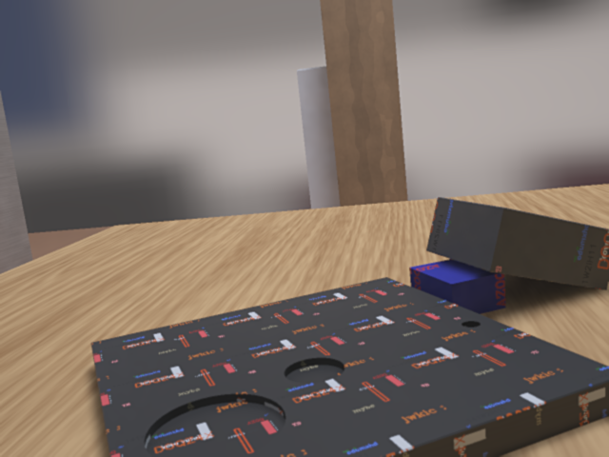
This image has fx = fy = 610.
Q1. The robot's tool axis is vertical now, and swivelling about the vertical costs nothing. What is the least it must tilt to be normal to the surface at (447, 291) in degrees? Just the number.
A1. 90

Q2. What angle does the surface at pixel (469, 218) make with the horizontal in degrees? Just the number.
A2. 72

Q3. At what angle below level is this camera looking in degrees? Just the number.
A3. 10

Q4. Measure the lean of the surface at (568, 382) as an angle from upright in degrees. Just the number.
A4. 90

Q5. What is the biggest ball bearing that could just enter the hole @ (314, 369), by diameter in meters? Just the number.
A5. 0.027

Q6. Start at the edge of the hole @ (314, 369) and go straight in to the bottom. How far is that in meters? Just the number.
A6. 0.004

